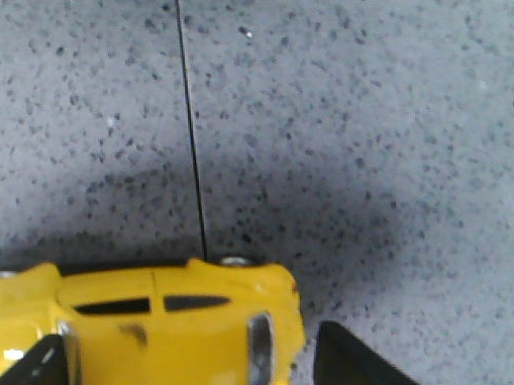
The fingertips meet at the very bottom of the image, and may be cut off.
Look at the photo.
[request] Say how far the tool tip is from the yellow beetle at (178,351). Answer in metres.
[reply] Roughly 0.008 metres.
